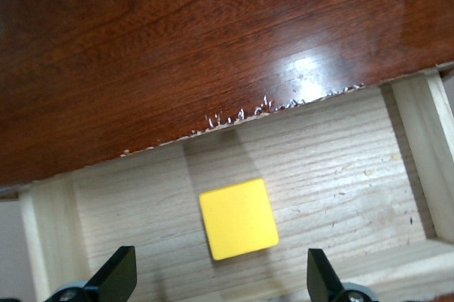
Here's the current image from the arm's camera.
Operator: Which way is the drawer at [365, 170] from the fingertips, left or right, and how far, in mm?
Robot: right by 118
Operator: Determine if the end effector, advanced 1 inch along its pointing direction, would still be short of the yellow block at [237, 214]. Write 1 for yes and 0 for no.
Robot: 1
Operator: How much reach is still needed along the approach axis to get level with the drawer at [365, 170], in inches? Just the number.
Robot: 4
